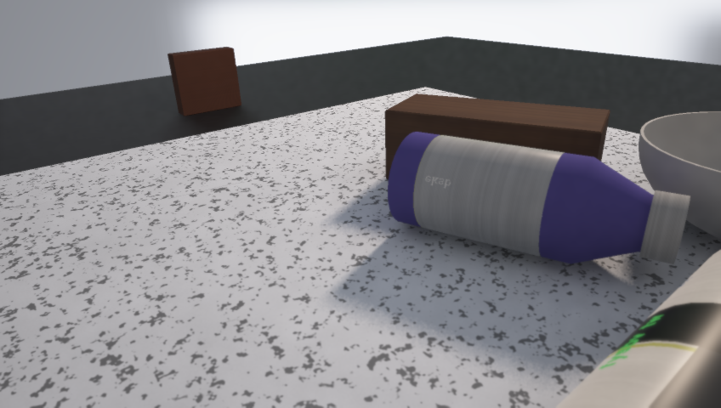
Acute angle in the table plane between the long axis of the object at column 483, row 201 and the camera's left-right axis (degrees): 32
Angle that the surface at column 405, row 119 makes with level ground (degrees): 90
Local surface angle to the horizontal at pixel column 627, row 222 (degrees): 71
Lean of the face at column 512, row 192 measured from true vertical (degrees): 30
